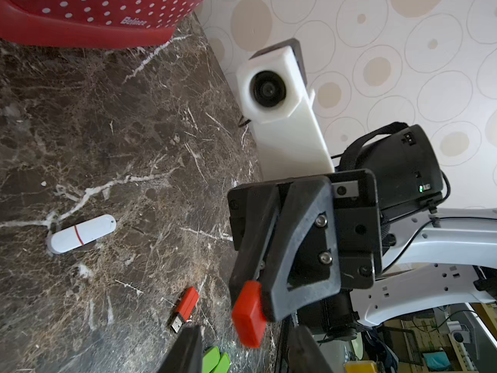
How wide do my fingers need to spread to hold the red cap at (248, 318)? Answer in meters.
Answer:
0.012 meters.
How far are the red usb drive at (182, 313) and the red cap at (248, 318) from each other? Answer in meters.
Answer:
0.226 meters.
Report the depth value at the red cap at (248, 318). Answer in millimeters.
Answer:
95 millimeters.
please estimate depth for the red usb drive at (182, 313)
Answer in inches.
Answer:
11.5 inches.
